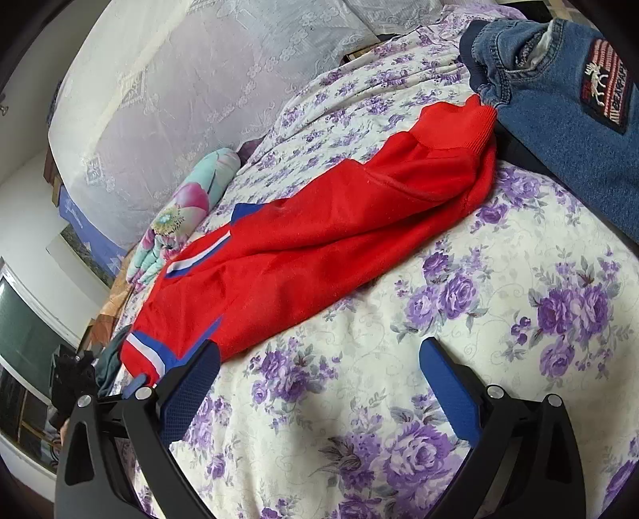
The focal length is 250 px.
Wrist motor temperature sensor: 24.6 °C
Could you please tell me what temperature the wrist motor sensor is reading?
The wrist motor temperature sensor reads 24.6 °C.

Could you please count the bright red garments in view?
One

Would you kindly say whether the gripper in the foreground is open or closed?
Open

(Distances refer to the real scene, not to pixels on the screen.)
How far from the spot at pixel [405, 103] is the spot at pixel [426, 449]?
436 mm

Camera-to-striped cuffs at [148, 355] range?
278 mm

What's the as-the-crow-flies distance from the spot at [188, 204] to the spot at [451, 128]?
595 mm

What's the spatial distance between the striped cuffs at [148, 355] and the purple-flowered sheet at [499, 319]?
395 mm

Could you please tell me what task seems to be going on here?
Handling or sorting clothes

